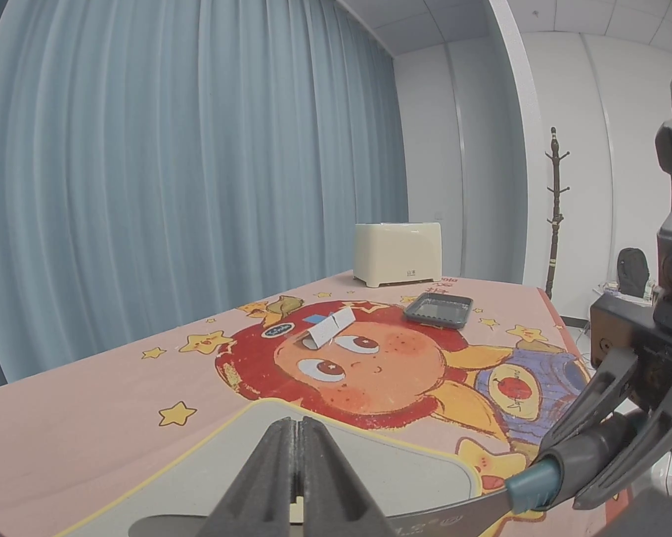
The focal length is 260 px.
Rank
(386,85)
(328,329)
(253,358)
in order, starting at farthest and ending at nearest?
(386,85) → (328,329) → (253,358)

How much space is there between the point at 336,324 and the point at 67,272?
815 millimetres

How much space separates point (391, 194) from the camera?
8.029 feet

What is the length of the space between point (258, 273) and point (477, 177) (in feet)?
8.011

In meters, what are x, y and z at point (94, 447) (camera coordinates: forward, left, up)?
(0.121, 0.192, -0.147)

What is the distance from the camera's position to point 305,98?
137.0 cm

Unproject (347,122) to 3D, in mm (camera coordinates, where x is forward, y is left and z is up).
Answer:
(1742, -109, 1048)

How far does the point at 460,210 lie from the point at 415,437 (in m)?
2.854

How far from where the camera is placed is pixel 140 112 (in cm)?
67.7

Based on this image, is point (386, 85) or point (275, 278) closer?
point (275, 278)

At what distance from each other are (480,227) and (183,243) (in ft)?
8.864

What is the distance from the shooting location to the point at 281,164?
4.084ft

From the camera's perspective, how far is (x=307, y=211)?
144.0 centimetres

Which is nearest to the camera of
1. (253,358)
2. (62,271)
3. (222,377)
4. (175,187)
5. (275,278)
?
(222,377)

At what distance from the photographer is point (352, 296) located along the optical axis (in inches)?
22.86

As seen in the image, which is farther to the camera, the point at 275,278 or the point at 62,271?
the point at 275,278

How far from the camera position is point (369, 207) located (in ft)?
6.733

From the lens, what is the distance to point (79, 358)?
0.518 metres

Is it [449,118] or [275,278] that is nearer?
[275,278]

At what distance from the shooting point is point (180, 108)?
0.794 m

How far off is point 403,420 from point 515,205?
2.859 metres

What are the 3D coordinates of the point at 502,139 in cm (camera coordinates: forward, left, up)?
(225.9, -168.7, 128.4)

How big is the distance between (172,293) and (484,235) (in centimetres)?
279.0
